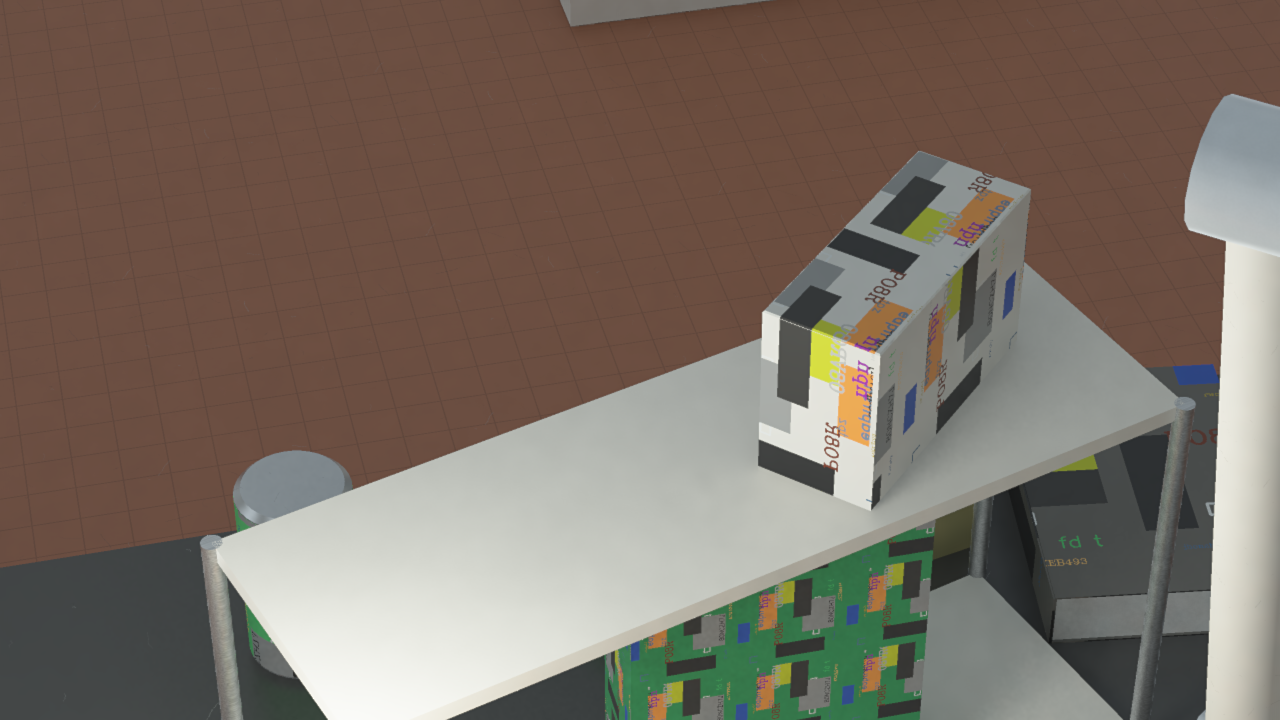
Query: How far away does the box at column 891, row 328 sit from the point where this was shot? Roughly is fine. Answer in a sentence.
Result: The box at column 891, row 328 is at a depth of 5 ft.
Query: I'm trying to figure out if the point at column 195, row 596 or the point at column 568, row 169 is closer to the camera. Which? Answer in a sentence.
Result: Out of the point at column 195, row 596 and the point at column 568, row 169, closest to the camera is the point at column 195, row 596.
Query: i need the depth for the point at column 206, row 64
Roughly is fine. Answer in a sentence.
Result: Measured from the camera, the point at column 206, row 64 is 12 ft away.
